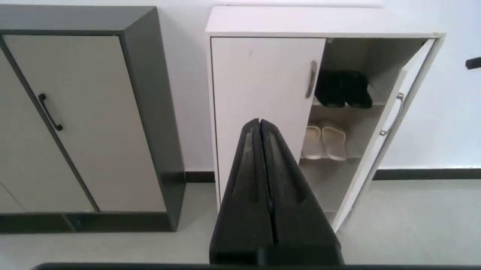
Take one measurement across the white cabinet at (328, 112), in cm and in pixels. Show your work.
Real size ≈ 54.1 cm
Edges: (209, 86), (397, 127)
Size in the image = √((397 - 209)² + (127 - 86)²) = 192 px
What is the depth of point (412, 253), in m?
1.031
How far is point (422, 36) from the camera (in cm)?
57.0
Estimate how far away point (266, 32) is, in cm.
55.0
